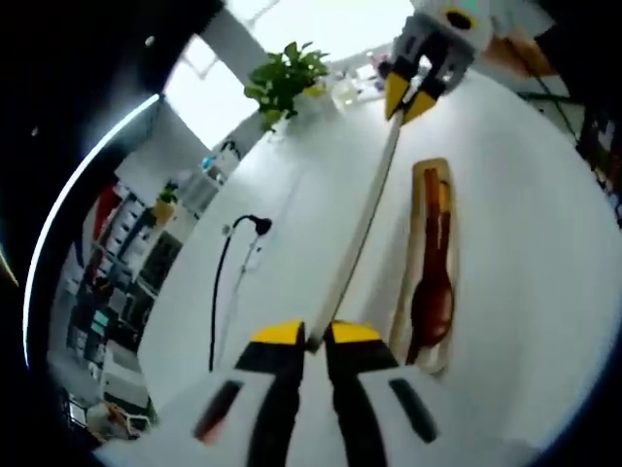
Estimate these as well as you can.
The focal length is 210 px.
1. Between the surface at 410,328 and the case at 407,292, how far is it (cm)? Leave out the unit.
3.5
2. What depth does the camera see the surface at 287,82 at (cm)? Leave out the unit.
65.8
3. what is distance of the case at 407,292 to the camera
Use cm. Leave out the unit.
17.1
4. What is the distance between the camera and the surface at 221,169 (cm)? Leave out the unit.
266.1
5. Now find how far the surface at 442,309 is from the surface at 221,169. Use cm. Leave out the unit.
309.9
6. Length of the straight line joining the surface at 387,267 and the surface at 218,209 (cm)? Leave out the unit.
66.6
